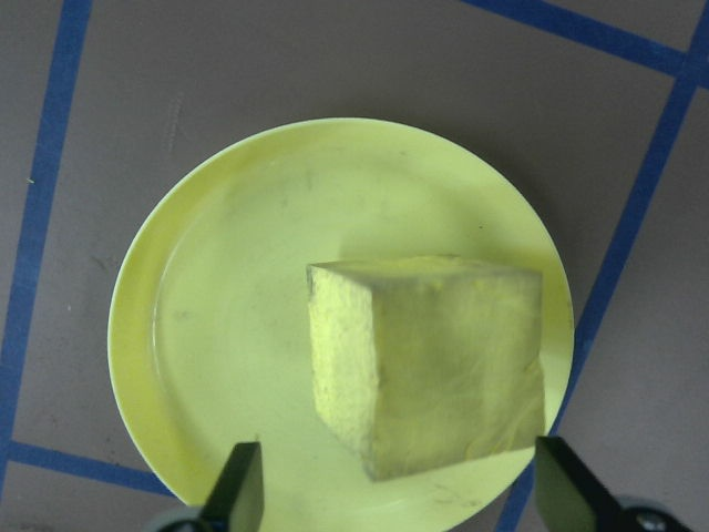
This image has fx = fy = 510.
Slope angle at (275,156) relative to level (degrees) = 28
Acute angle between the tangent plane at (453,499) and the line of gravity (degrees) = 57
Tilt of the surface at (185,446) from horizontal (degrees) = 36
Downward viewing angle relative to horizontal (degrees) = 77
